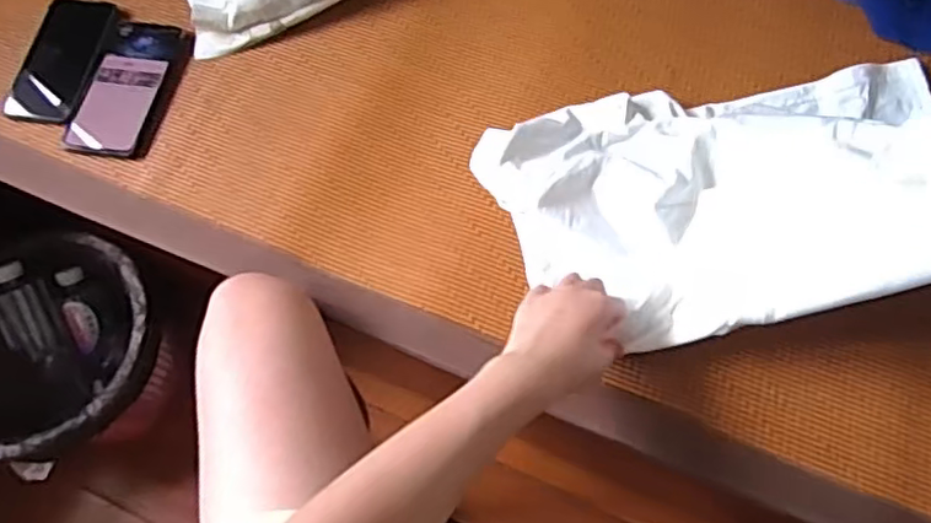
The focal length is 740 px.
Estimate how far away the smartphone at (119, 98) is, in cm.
77.6
